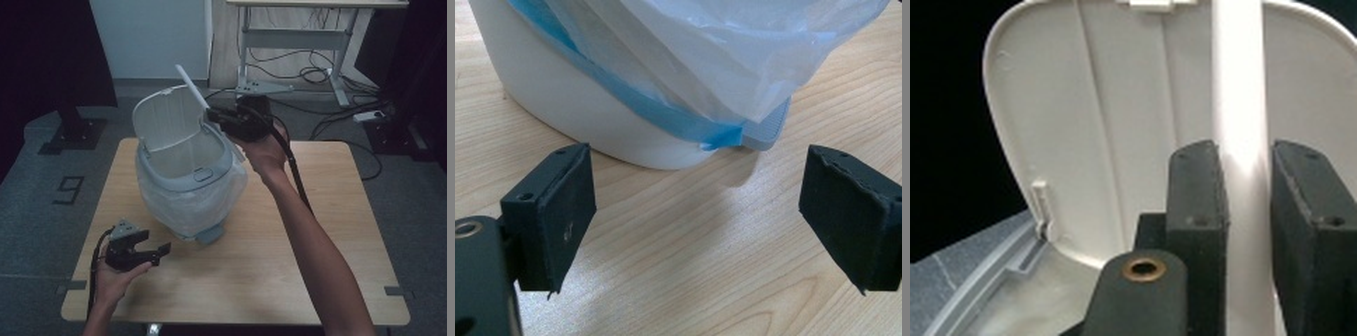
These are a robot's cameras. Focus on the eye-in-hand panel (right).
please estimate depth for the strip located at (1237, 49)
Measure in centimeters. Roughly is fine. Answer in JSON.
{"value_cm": 11}
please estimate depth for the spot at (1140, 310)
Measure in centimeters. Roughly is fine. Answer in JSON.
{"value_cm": 6}
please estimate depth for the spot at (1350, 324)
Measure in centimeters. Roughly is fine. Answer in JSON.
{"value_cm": 7}
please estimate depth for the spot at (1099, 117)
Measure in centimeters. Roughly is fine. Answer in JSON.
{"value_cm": 23}
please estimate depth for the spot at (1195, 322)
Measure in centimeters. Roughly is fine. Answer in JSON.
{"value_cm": 8}
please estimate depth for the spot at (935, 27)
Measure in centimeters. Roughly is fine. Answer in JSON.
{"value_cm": 114}
